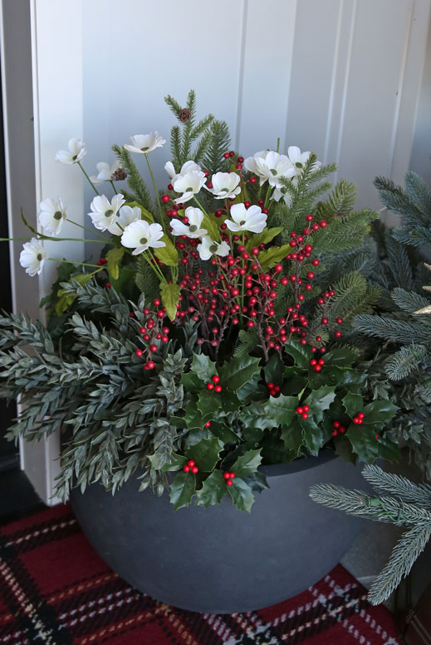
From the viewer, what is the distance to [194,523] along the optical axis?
1.24 meters

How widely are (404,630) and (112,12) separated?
1252 millimetres

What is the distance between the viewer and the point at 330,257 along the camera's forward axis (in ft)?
4.25

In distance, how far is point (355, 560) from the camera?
5.17 feet

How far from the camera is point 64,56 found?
4.38 ft

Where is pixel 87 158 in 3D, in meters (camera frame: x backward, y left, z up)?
(-1.52, 0.25, 0.32)

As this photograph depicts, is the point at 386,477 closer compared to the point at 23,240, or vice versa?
the point at 386,477

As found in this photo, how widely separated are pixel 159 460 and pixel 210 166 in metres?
0.53

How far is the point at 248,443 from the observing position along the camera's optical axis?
3.97ft

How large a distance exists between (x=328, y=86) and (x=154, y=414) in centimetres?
84

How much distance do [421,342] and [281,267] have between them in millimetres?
248

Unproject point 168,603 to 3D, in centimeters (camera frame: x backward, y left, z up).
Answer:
(-139, 8, -49)

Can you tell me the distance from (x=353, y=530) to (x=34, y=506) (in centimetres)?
68

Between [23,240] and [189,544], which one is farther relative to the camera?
[23,240]

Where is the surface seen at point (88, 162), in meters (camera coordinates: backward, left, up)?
(-1.53, 0.25, 0.32)

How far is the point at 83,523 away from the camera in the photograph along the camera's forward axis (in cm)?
139

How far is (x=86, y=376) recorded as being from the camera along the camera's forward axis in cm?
122

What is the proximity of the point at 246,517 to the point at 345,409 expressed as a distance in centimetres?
23

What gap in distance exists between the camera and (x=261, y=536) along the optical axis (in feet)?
4.12

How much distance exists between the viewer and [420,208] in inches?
51.1
